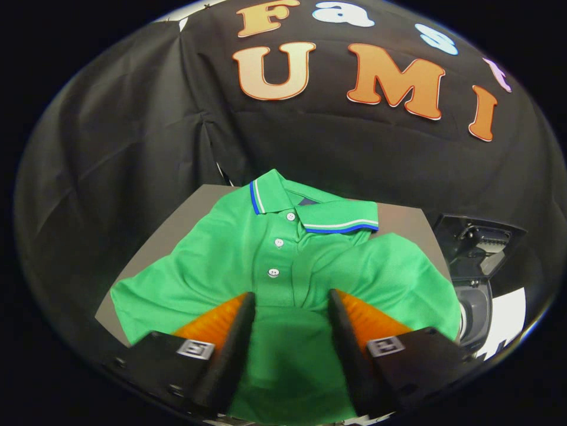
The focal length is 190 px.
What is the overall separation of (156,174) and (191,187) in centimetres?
20.6

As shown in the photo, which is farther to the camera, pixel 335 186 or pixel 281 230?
pixel 335 186

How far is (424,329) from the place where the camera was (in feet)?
0.195

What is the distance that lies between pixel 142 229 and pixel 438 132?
130.7cm

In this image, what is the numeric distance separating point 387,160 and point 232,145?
0.717 meters

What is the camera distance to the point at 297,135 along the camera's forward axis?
0.748 m

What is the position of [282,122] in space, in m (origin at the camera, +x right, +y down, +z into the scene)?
(-0.010, -0.433, 0.724)

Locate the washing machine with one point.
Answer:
(473, 308)

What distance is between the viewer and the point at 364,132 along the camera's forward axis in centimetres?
64.8

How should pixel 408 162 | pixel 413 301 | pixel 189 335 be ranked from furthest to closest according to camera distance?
pixel 408 162
pixel 413 301
pixel 189 335

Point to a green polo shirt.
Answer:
(288,266)

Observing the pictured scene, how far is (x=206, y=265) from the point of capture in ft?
0.589

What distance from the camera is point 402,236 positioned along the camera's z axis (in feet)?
0.749

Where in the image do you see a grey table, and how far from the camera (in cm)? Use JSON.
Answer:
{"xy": [175, 228], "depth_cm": 26.4}

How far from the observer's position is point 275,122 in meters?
0.733

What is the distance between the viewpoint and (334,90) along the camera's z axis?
56.1 cm

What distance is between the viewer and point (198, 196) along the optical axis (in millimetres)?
334

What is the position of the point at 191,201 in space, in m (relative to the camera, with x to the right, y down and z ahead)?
(-0.167, -0.025, 0.322)

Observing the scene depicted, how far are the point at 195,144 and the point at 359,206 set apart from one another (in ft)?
2.712

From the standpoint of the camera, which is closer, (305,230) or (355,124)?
(305,230)
